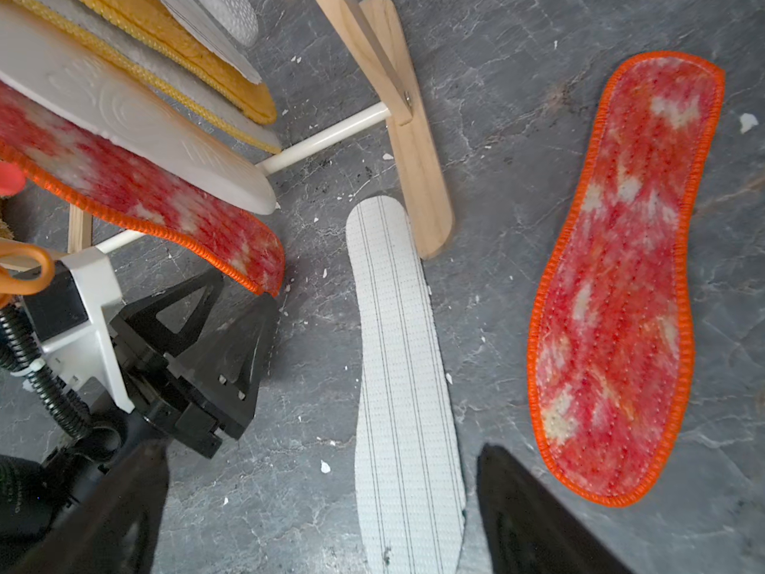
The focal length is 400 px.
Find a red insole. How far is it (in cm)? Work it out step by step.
Pixel: (609, 332)
Opposite edges: (594, 501), (644, 54)
Apparent size = sqrt((644 - 594)**2 + (501 - 54)**2) = 450 px
Real size ~ 24.8 cm
Depth = focal length * real size / apparent size = 400 * 24.8 / 450 = 22.0 cm
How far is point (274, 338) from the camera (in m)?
0.335
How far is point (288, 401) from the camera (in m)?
0.320
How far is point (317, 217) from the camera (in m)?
0.346
